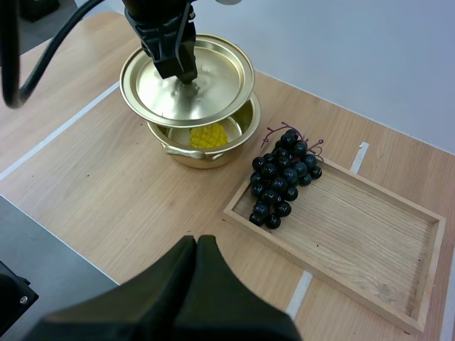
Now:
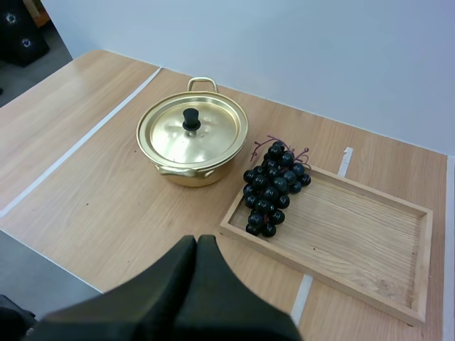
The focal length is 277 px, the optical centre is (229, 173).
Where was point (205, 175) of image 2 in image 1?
[213, 158]
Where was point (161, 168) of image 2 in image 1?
[167, 146]
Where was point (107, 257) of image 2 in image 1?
[105, 232]
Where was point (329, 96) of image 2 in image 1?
[351, 86]
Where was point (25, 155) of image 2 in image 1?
[28, 118]
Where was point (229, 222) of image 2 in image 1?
[233, 209]
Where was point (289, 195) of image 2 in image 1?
[298, 187]
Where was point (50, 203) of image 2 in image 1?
[50, 171]
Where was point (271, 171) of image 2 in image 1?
[281, 160]
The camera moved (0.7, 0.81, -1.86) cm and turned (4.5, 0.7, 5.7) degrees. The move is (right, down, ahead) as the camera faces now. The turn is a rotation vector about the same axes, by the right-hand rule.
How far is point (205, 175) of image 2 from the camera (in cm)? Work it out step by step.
Same point in image 1: (213, 158)
Lens distortion: small
With the camera's turn undone = (213, 158) rotated by (-4.5, -0.7, -5.7) degrees = (209, 182)
Parallax in y = 182 − 175 = 7 px, too small to triangulate
Depth by eye ≈ 38.9 cm
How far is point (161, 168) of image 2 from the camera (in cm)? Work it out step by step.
Same point in image 1: (167, 146)
Lens distortion: small
With the camera's turn undone = (167, 146) rotated by (-4.5, -0.7, -5.7) degrees = (162, 174)
Parallax in y = 174 − 168 = 6 px, too small to triangulate
Depth by eye ≈ 35.9 cm
